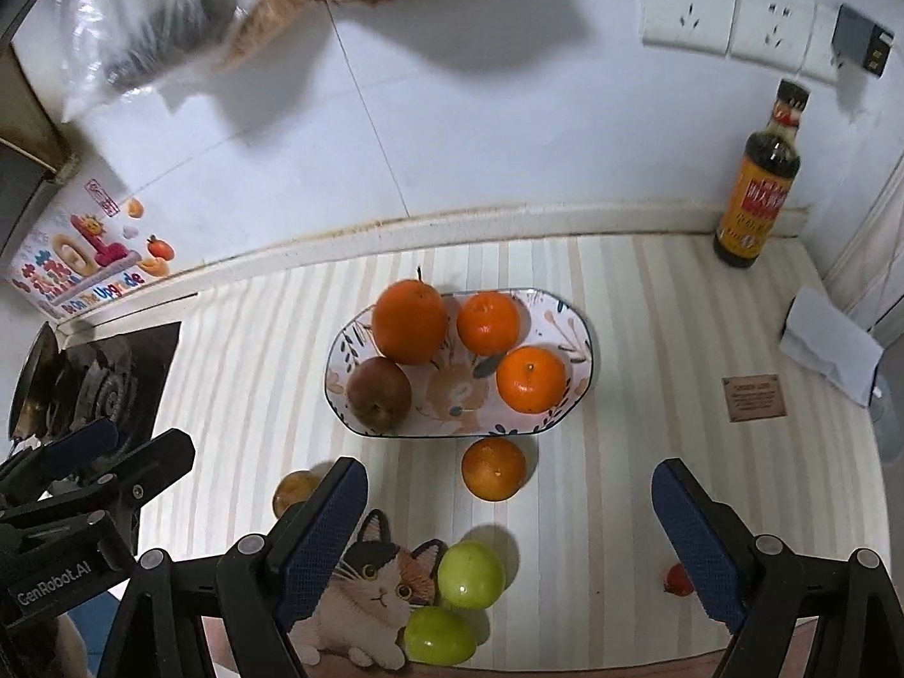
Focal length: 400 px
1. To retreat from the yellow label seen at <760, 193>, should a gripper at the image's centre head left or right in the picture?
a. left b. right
a. left
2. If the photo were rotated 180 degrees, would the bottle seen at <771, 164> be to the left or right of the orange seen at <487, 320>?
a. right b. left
b. left
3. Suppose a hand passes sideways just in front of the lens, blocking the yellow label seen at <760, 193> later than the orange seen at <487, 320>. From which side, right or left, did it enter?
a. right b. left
b. left
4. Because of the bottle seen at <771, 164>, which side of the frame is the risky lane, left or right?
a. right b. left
a. right
